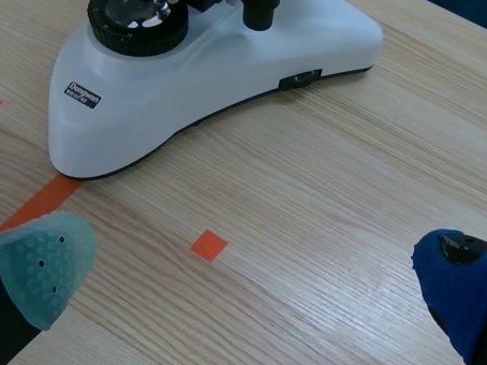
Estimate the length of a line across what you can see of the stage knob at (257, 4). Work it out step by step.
True size: about 2.3 cm
Edges: (244, 4), (278, 4)
Size in the image = 278 - 244 = 34 px
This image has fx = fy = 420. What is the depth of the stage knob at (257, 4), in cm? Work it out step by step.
Distance from the camera = focal length * true size / size in the image = 420 * 2.3 / 34 = 28.4 cm
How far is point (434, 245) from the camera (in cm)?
10.7
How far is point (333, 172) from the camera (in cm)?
34.3
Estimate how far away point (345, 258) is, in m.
0.310
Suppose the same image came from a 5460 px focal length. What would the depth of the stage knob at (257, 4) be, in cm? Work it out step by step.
Distance from the camera = focal length * true size / size in the image = 5460 * 2.3 / 34 = 369.4 cm
